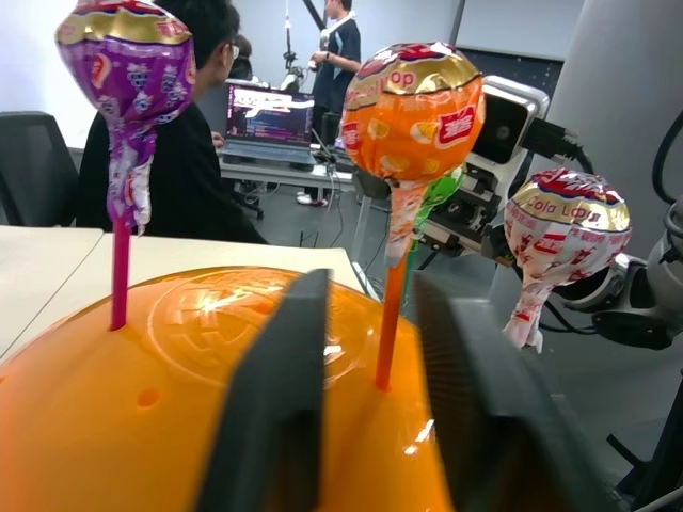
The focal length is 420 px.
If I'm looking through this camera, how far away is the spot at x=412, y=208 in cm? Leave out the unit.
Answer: 12.7
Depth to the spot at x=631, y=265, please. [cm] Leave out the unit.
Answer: 36.7
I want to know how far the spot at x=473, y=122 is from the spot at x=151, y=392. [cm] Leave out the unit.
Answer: 11.6
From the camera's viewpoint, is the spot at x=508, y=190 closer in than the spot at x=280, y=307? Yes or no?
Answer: No
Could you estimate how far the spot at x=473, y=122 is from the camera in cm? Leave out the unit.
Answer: 11.8
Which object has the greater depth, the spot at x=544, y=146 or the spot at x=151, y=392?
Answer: spot at x=544, y=146
